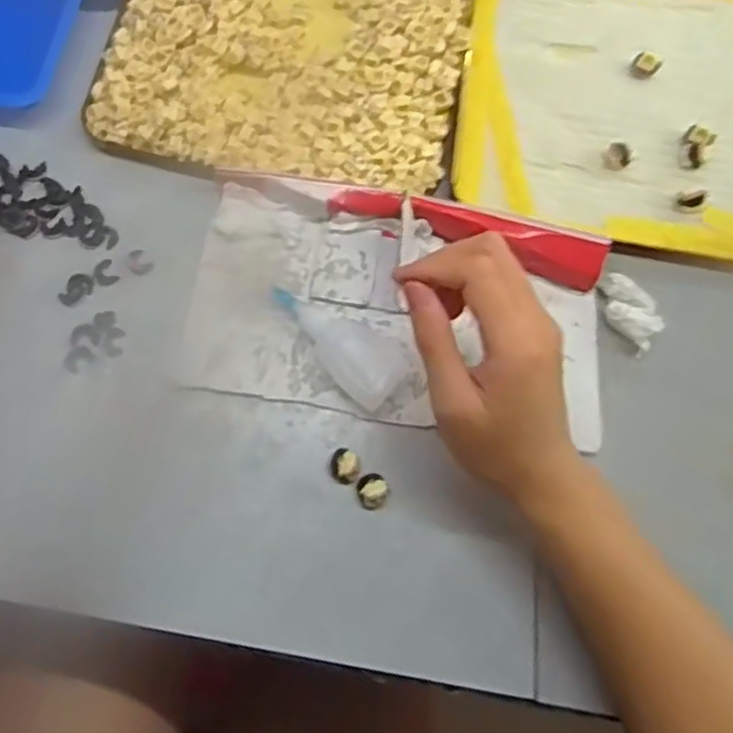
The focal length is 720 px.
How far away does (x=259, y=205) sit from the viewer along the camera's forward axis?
0.431 m

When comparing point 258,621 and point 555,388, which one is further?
point 258,621

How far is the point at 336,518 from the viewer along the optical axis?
40.9cm

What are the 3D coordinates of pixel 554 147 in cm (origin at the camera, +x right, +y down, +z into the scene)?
(12.5, -15.0, 48.7)

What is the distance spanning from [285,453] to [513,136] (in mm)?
258

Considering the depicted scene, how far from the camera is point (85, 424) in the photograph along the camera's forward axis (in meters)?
0.398

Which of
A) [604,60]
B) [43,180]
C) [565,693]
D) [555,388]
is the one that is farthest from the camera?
[604,60]

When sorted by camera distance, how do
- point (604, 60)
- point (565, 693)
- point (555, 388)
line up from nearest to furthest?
point (555, 388) → point (565, 693) → point (604, 60)

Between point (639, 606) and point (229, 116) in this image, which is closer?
point (639, 606)

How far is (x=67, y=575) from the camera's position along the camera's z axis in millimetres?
382

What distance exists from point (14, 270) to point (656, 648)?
386 mm

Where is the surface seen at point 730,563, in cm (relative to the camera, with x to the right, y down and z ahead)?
(18.6, 9.7, 43.1)

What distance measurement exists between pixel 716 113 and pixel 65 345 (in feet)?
1.461

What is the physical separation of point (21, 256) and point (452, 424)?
0.900ft

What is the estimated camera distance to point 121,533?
39.2 centimetres

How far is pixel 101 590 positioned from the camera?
1.262 feet

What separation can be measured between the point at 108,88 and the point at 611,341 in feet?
1.146

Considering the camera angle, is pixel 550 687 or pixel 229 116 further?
pixel 229 116

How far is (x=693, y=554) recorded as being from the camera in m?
0.429

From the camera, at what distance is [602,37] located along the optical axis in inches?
19.99

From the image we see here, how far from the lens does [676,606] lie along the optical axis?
0.359m

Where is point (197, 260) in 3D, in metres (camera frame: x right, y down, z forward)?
(-0.104, -0.065, 0.427)

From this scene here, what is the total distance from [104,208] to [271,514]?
21.3cm
